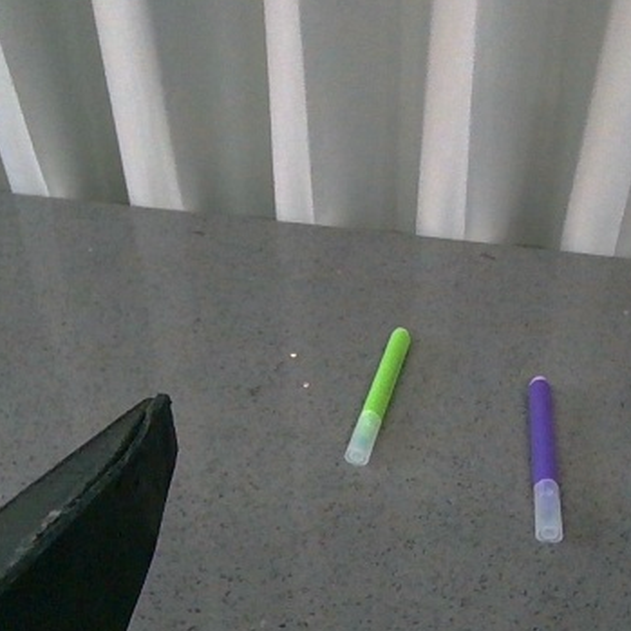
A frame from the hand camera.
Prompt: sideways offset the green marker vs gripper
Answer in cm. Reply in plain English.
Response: My estimate is 2.4 centimetres left.

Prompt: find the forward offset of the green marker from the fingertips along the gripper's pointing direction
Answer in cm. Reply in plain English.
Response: It's 29.3 centimetres.

